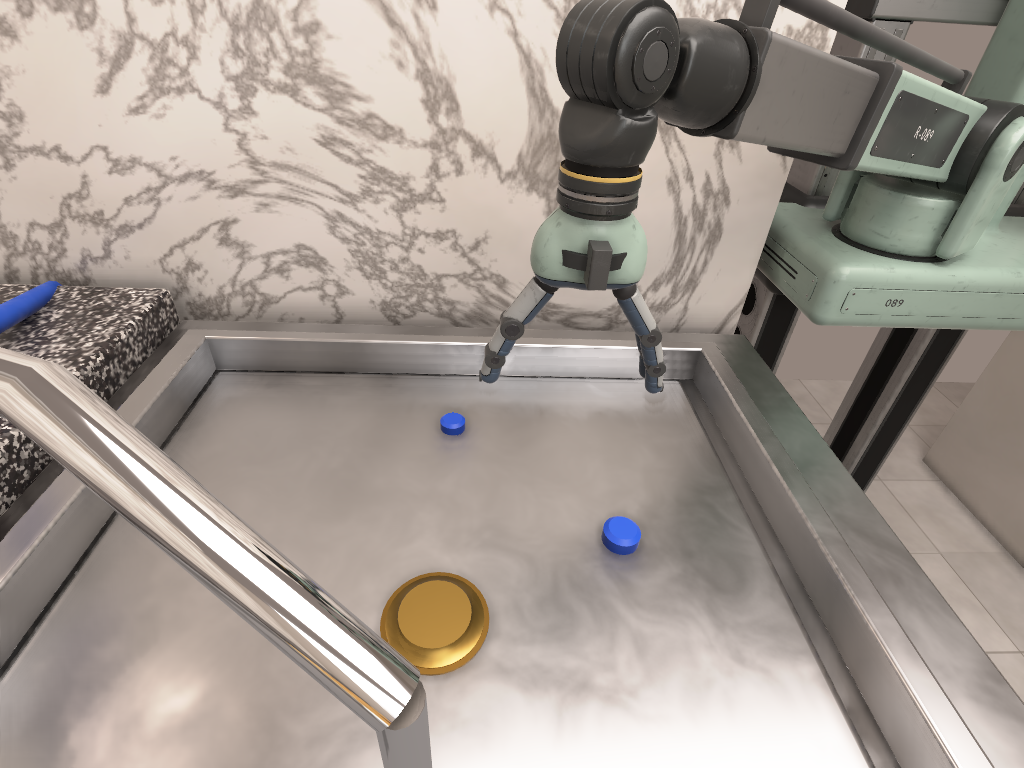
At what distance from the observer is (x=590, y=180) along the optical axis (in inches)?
14.24

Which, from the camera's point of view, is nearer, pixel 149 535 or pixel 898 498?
pixel 149 535

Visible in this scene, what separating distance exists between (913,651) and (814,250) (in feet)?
1.702

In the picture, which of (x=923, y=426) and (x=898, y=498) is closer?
(x=898, y=498)

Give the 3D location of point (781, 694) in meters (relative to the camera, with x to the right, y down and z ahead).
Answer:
(0.195, 0.224, 0.387)

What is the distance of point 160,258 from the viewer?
2.471 feet

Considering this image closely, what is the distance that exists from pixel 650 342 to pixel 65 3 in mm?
722

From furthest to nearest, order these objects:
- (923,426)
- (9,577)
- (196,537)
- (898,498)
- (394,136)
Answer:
1. (923,426)
2. (898,498)
3. (394,136)
4. (9,577)
5. (196,537)

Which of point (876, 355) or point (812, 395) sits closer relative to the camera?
point (876, 355)

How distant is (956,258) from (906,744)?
2.061 ft

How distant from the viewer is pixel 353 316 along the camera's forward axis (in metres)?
0.819

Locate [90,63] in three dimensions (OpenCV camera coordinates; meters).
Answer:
(-0.483, -0.368, 0.615)

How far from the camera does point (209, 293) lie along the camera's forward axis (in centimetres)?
78.7

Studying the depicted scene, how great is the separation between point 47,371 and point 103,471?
1.76 inches

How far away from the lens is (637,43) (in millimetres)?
309

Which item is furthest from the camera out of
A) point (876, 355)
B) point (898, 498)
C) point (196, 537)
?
point (898, 498)

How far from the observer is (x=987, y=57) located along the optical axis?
74.7cm

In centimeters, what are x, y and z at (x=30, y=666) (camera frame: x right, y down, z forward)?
(-33.7, 19.8, 37.5)

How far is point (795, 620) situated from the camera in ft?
1.427

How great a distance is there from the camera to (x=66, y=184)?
691mm

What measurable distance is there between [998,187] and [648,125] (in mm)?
565

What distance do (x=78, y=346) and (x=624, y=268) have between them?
623 mm

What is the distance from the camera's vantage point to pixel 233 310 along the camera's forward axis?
2.640ft
